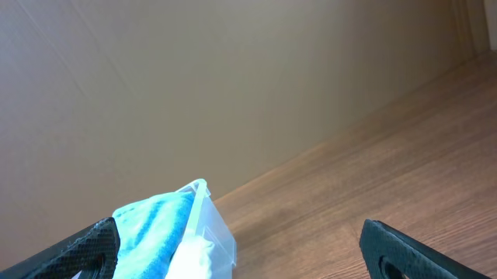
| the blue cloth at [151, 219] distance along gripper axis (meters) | 0.241 |
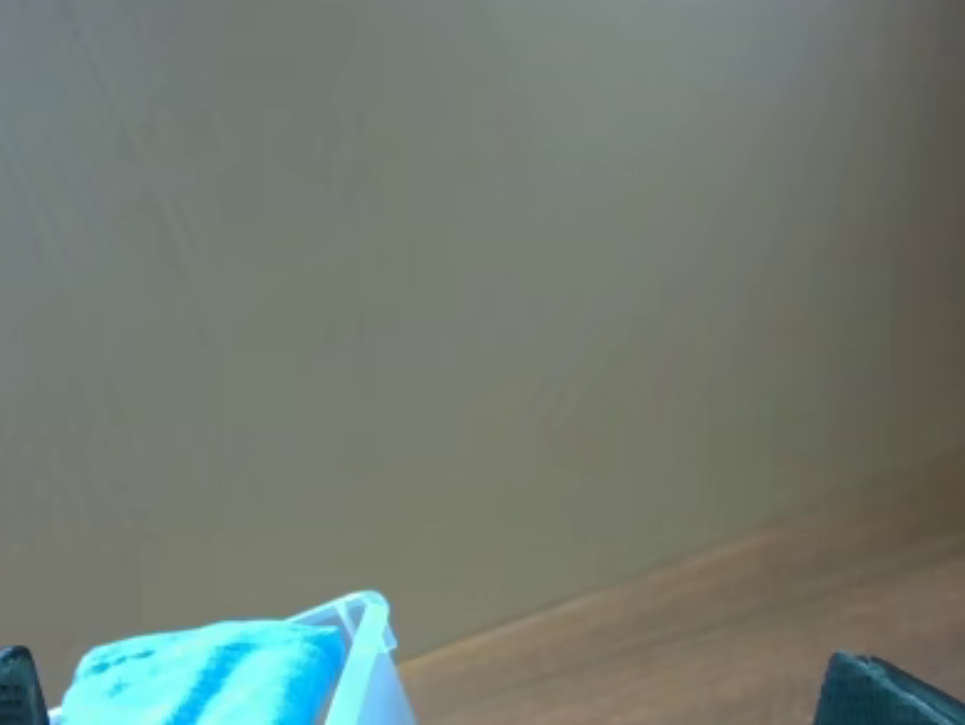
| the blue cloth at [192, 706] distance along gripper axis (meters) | 0.233 |
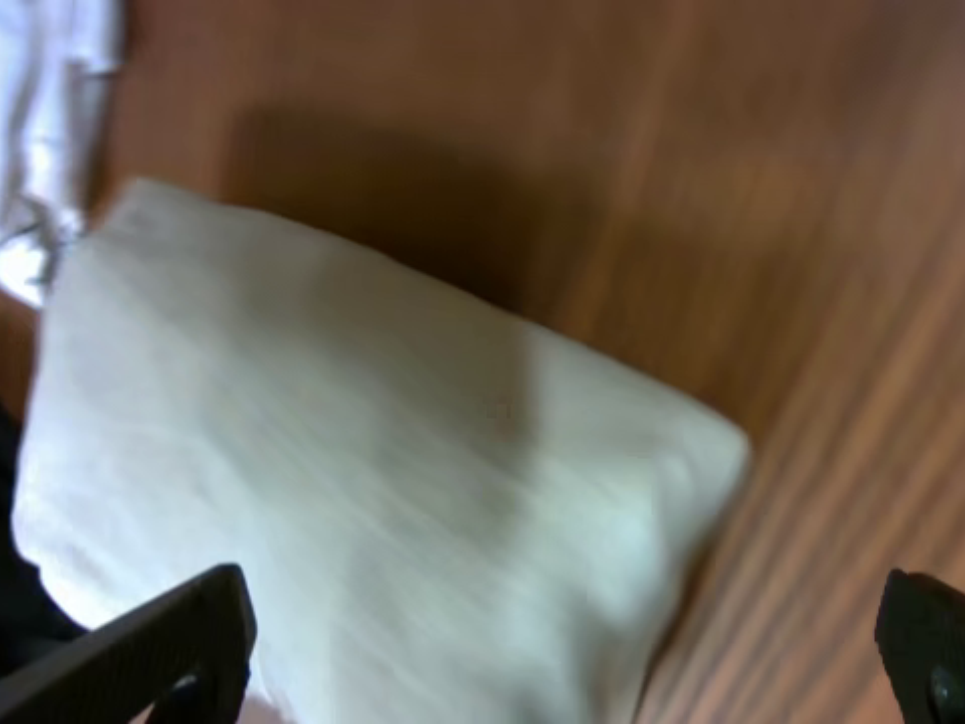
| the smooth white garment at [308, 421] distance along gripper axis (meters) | 0.050 |
